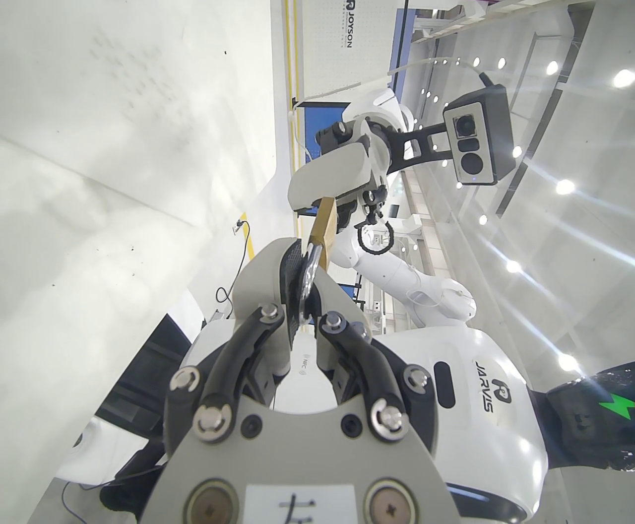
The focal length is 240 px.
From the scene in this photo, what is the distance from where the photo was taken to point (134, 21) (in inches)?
7.78

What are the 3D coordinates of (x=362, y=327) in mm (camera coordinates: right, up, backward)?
(21, -26, -93)

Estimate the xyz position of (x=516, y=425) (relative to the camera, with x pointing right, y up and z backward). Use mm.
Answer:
(284, -222, -297)

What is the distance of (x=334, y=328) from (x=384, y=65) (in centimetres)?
295.9

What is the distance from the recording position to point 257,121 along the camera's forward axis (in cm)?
50.6

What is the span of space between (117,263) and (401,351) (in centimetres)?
42.8

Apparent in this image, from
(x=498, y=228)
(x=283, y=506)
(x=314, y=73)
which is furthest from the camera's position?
(x=498, y=228)

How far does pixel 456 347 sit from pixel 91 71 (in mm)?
568

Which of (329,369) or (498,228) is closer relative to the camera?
(329,369)

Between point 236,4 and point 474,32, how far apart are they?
661.7 centimetres

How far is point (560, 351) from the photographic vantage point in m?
3.260

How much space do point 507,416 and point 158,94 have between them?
0.594m

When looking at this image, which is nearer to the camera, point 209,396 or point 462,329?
point 209,396

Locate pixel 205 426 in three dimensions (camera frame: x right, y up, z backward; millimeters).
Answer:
(-24, -39, -54)

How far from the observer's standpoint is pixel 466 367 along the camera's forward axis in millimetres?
356

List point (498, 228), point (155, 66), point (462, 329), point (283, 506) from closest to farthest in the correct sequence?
point (283, 506) → point (155, 66) → point (462, 329) → point (498, 228)

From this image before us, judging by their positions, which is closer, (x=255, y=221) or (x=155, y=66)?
(x=155, y=66)

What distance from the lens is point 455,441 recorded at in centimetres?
29.0

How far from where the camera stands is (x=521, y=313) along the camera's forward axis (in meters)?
3.945

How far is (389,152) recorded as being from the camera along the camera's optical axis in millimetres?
230

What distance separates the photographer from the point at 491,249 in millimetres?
4544

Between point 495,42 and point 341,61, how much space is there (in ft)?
12.750

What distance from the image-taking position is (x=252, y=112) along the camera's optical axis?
1.562 ft
